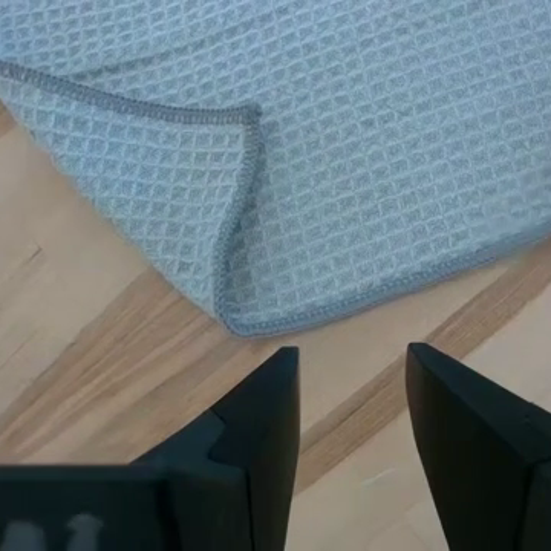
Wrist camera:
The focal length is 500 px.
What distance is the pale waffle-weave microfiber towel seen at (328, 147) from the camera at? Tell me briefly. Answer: 20.1 cm, roughly.
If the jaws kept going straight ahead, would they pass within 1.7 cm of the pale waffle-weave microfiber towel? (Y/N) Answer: N
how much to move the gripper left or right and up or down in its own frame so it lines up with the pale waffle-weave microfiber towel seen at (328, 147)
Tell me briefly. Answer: The gripper should go 0.1 cm left and 3.7 cm up.
